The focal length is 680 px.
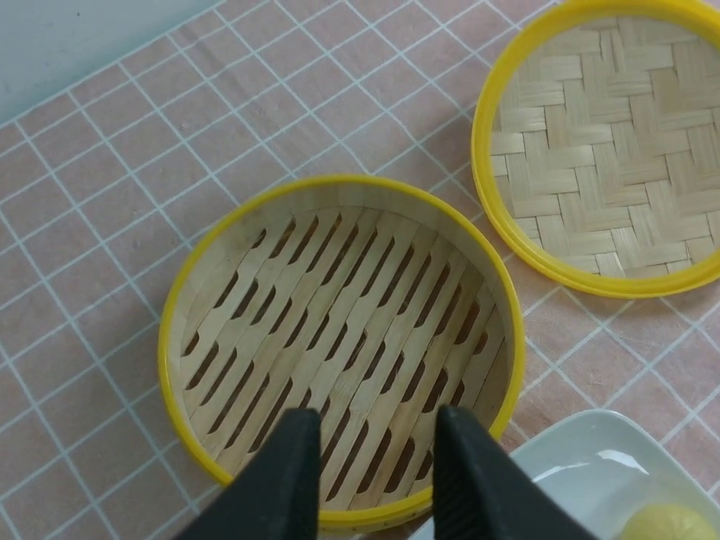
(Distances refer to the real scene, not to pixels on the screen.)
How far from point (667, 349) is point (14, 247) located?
473 mm

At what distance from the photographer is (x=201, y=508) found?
0.415 metres

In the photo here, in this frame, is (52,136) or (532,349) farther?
(52,136)

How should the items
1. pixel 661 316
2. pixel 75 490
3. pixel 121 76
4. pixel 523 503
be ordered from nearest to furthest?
pixel 523 503, pixel 75 490, pixel 661 316, pixel 121 76

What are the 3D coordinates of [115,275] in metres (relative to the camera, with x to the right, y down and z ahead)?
(-0.176, 0.004, 0.487)

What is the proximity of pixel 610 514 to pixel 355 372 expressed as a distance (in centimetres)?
17.9

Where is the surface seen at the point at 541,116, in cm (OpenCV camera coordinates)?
(12.9, -10.9, 48.6)

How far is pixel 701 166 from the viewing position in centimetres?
47.5

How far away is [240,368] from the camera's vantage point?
17.00 inches

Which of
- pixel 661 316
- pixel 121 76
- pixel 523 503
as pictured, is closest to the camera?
pixel 523 503

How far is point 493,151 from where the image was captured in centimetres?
47.9

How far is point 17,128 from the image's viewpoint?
54.3 centimetres

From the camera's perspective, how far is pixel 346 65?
0.582m

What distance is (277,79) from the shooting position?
0.574 meters

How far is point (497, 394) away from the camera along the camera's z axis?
1.332 feet

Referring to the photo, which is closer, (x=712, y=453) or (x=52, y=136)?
(x=712, y=453)

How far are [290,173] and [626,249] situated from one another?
255mm

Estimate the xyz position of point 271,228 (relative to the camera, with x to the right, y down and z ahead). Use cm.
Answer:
(-6.1, -2.9, 46.7)

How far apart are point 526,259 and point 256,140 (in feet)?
0.764

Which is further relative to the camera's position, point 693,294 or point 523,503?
point 693,294

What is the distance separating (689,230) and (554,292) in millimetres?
100

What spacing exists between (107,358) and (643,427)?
36.2 cm

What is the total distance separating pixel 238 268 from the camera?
0.463 m
